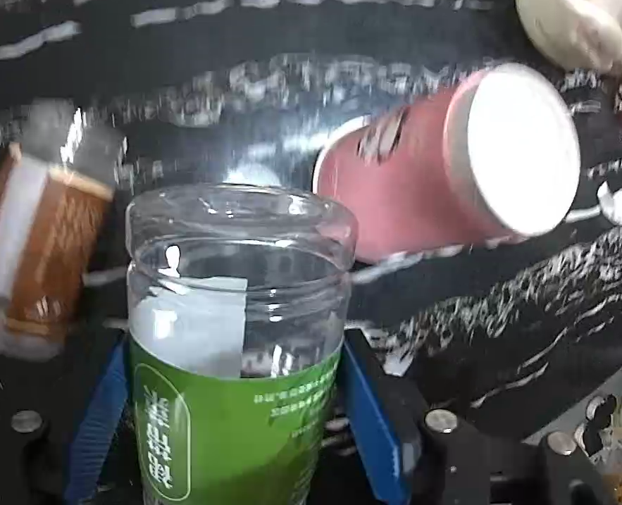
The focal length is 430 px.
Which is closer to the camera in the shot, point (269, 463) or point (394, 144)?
point (269, 463)

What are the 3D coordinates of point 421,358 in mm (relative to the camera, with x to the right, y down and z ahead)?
(77, 72, 283)

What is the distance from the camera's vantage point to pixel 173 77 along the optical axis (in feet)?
0.767

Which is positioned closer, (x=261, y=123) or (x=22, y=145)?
(x=22, y=145)

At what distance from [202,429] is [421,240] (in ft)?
0.446

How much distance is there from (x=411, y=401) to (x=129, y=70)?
23.4cm

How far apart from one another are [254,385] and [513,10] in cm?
37.3

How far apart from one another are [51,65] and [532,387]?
0.426m

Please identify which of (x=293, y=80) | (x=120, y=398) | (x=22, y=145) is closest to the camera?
(x=120, y=398)

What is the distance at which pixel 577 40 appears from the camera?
24.7 cm

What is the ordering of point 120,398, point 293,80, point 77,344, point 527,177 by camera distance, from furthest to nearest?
point 293,80 → point 77,344 → point 527,177 → point 120,398

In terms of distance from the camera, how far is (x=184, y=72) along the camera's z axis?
0.236 m

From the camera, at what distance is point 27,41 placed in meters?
0.206

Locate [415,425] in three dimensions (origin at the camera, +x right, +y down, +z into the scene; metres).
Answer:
(0.023, 0.036, 0.085)

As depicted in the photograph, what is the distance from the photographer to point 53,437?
6.8cm

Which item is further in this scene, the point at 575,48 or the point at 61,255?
the point at 575,48

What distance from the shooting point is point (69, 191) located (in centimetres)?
17.0

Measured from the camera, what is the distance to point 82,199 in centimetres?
17.7

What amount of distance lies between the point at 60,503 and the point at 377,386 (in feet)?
0.236

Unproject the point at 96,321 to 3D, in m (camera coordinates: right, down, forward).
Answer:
(-0.122, 0.042, 0.226)

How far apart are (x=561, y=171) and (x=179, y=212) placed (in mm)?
139

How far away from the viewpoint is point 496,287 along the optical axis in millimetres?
300

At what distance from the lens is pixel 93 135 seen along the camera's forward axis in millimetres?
176
